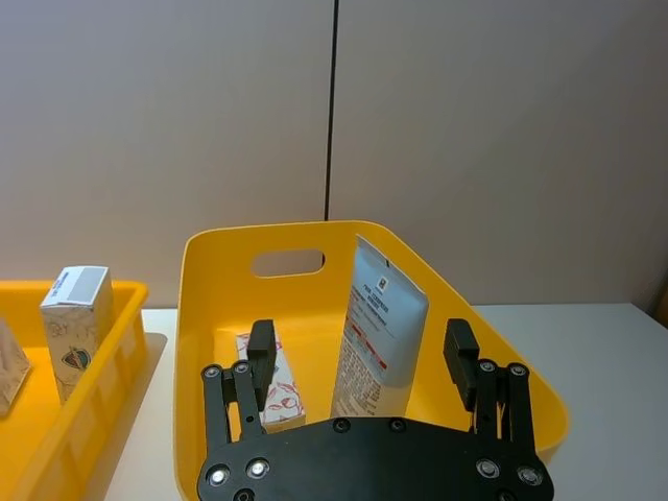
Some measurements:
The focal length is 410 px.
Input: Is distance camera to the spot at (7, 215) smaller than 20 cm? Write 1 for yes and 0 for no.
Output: 0
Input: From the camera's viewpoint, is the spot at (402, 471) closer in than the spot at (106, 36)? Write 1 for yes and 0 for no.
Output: 1
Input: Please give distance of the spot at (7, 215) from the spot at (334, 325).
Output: 36.0 cm.
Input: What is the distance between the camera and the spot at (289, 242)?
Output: 43.9 cm.
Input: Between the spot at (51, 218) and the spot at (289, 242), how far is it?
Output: 24.8 cm.
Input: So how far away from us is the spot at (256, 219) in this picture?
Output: 44.5 cm.
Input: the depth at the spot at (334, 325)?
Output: 47.1 cm.
